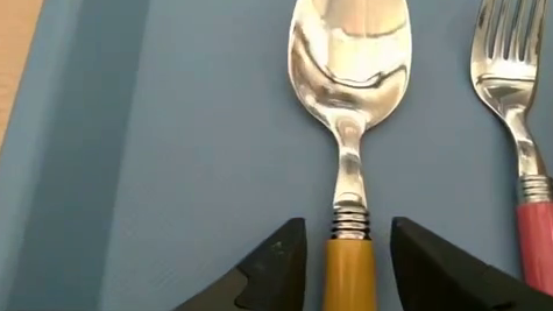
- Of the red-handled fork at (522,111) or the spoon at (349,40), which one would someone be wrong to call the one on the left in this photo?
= the red-handled fork
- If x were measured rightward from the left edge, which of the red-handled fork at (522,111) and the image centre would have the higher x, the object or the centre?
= the object
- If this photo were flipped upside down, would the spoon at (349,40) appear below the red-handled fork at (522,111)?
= yes
